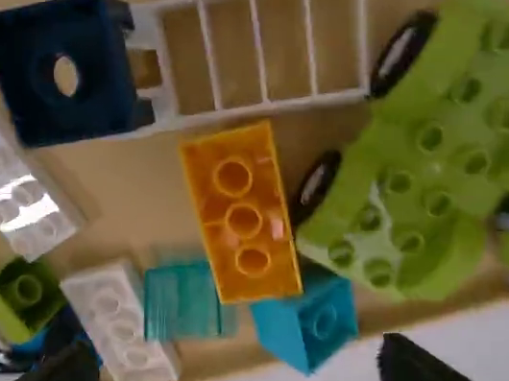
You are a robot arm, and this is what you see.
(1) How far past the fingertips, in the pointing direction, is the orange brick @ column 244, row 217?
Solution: about 52 mm
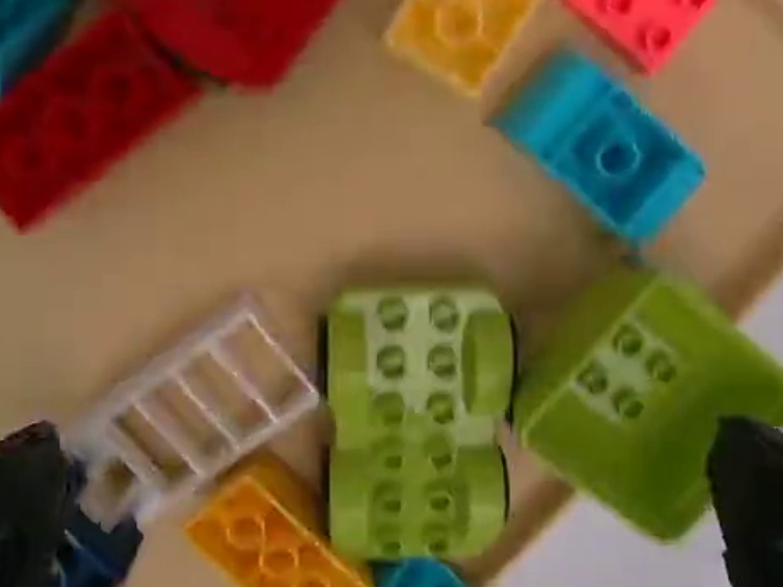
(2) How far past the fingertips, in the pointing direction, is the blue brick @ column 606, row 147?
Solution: about 116 mm
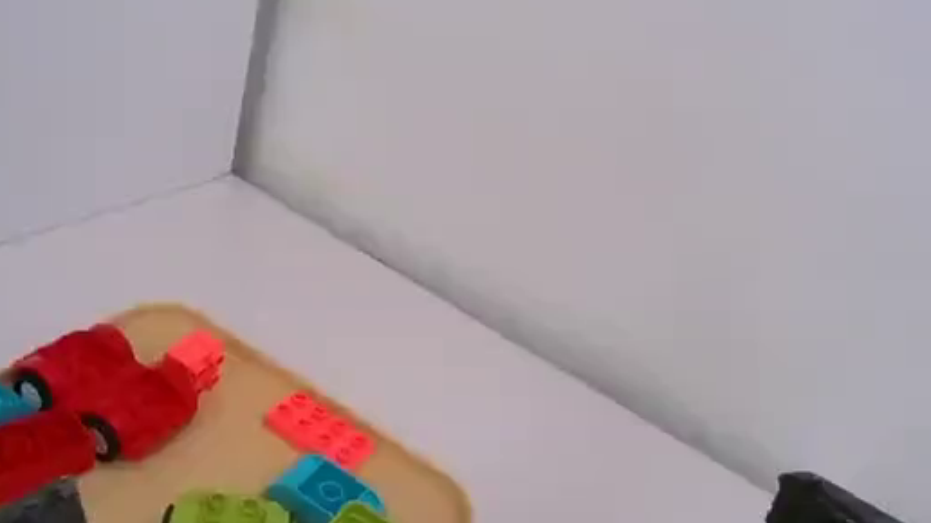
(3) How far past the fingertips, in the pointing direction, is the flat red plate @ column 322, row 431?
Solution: about 275 mm
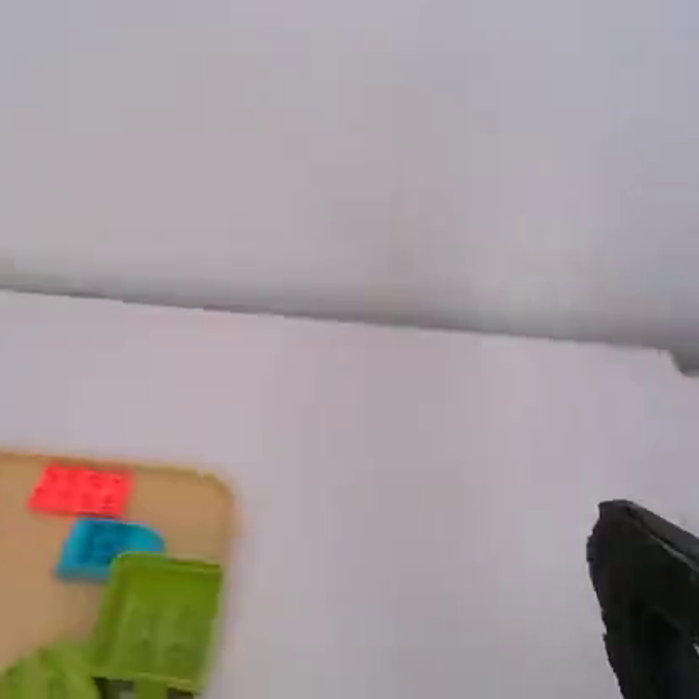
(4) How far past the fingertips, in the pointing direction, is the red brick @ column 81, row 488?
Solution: about 278 mm
